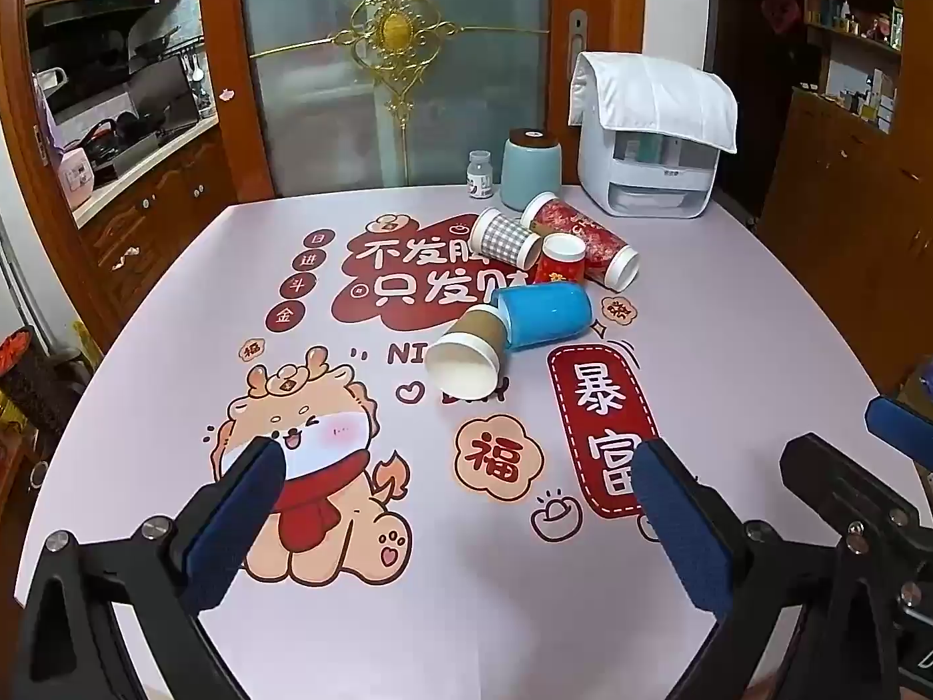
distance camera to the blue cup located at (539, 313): 44 centimetres
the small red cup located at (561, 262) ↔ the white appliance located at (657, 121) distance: 34 centimetres
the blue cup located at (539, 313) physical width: 7 centimetres
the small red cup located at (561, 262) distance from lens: 48 centimetres
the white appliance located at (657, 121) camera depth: 56 centimetres
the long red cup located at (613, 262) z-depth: 51 centimetres
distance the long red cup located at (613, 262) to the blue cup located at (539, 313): 15 centimetres
